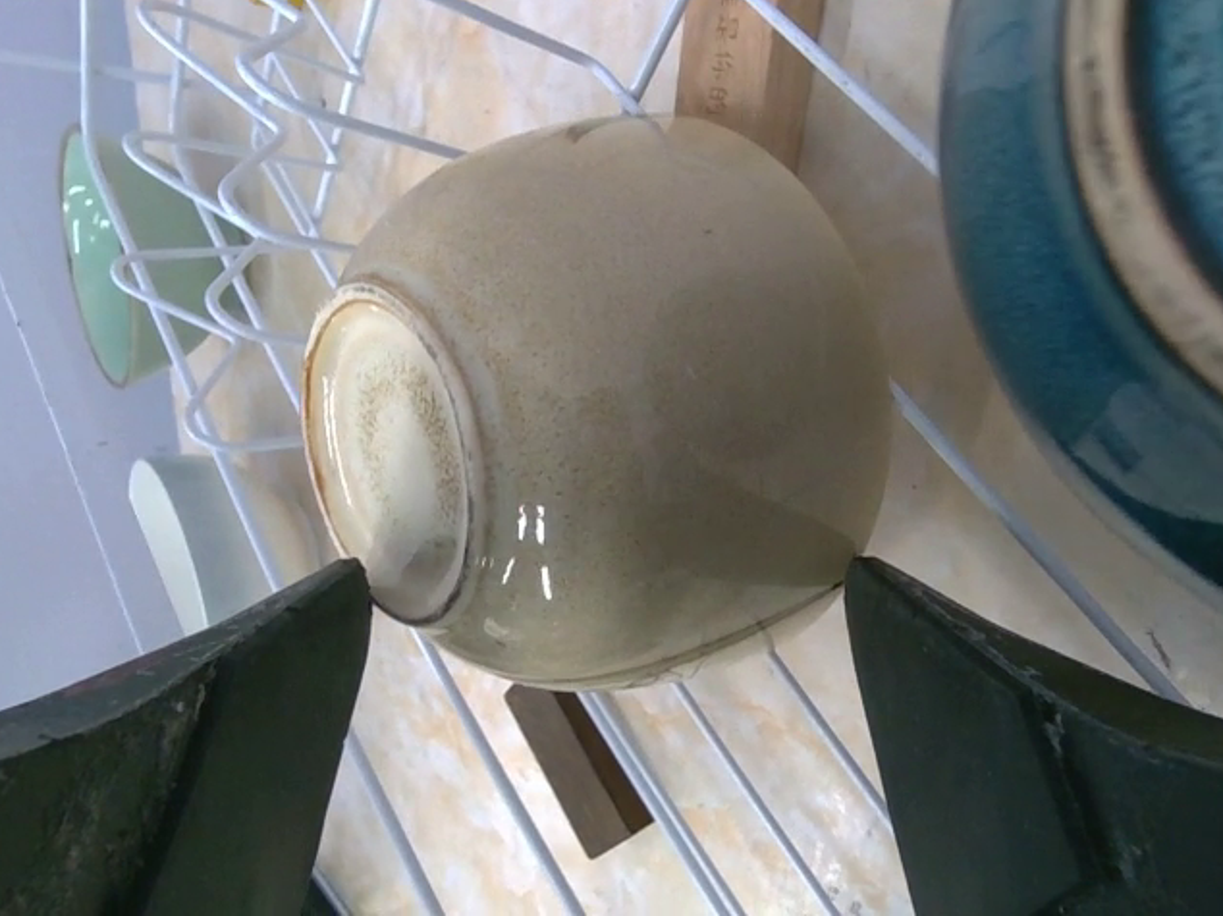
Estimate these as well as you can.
The physical width of the beige bowl comes out to 9.9cm.
The z-distance from the camera to the beige bowl is 11.6cm.
